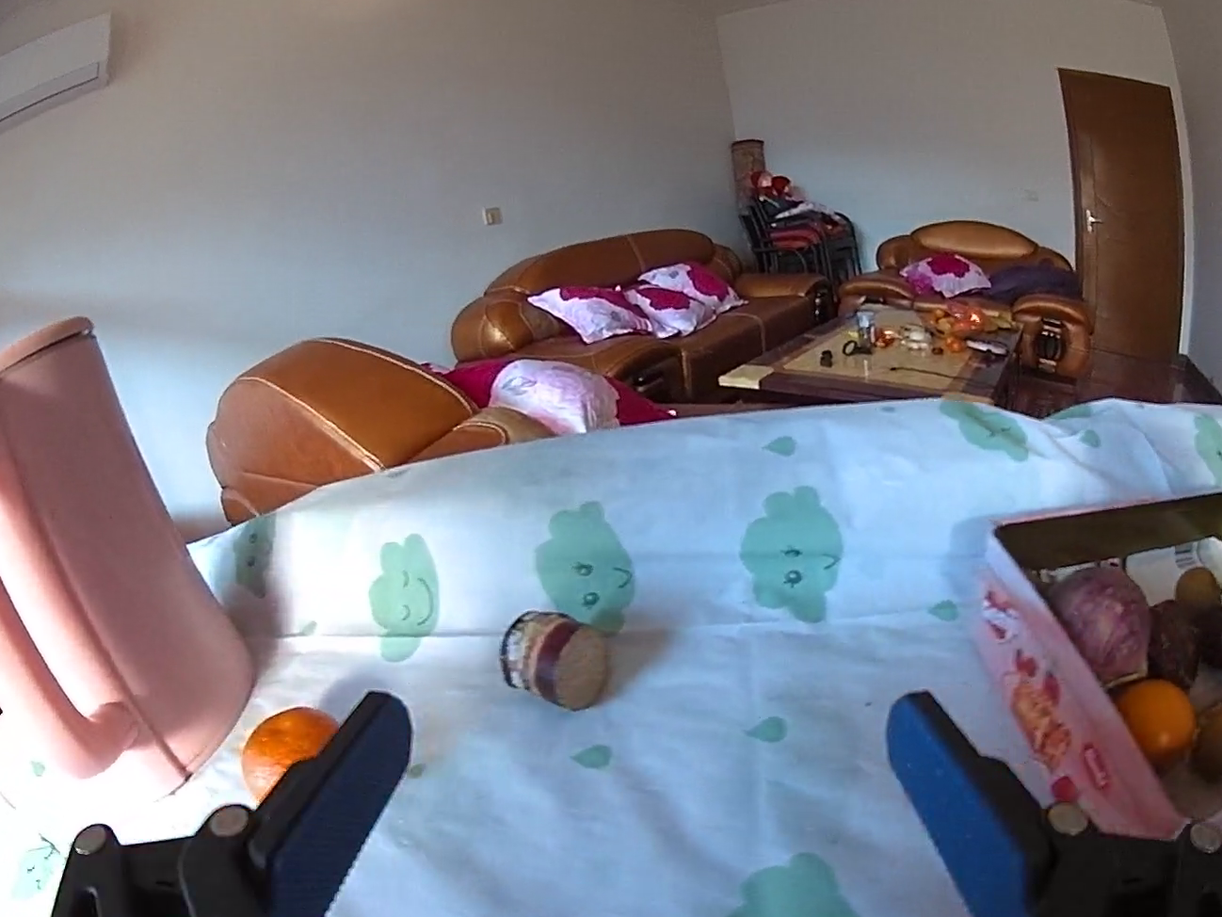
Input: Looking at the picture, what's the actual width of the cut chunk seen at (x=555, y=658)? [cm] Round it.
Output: That'd be about 4cm.
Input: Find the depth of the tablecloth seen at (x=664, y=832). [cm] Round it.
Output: The depth is 17cm.
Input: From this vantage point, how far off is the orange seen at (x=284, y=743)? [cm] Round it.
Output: Around 17cm.
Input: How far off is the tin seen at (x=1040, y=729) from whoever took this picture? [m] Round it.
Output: Looks like 0.15m.
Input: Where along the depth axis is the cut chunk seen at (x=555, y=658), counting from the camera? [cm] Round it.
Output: Close to 20cm.
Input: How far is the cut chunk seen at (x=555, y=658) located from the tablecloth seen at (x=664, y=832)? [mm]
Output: Close to 73mm.
